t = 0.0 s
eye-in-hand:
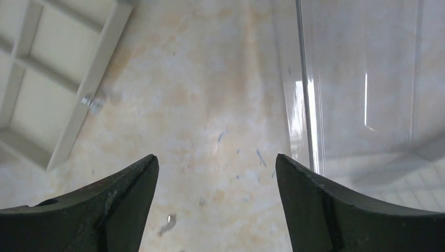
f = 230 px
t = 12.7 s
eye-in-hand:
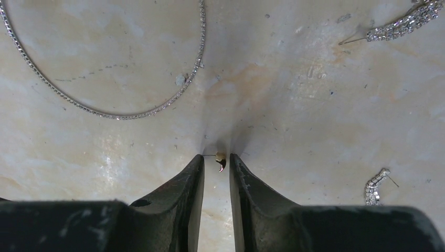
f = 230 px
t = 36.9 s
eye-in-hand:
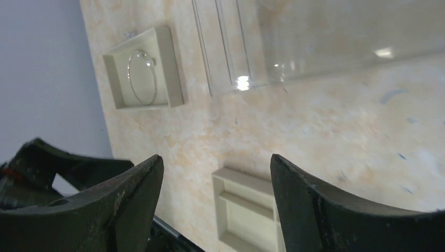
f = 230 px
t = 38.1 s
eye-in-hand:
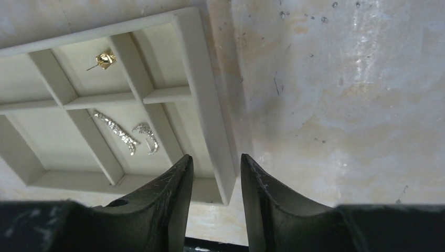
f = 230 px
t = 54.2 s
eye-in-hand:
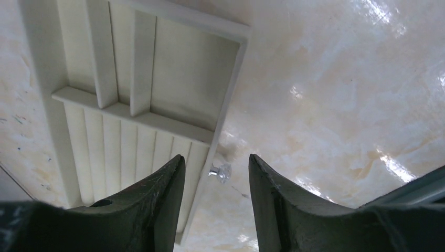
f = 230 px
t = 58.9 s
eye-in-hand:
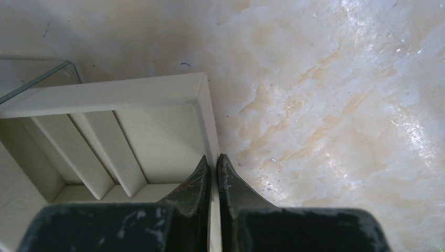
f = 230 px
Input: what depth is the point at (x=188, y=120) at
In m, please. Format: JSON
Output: {"estimate_m": 0.156}
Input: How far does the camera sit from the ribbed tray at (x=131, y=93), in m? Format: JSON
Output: {"estimate_m": 0.115}
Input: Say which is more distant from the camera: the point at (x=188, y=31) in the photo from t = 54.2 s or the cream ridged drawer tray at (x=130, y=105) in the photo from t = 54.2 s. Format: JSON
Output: {"estimate": "cream ridged drawer tray at (x=130, y=105) in the photo from t = 54.2 s"}
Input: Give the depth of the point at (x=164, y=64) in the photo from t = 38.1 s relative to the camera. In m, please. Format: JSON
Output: {"estimate_m": 0.151}
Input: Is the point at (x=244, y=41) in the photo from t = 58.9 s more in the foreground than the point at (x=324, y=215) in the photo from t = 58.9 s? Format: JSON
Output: {"estimate": false}
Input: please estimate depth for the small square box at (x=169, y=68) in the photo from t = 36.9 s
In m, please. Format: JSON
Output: {"estimate_m": 0.383}
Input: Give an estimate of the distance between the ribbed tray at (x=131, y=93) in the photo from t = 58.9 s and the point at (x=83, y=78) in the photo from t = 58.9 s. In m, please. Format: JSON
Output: {"estimate_m": 0.080}
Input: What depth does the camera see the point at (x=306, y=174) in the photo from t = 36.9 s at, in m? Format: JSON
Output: {"estimate_m": 0.107}
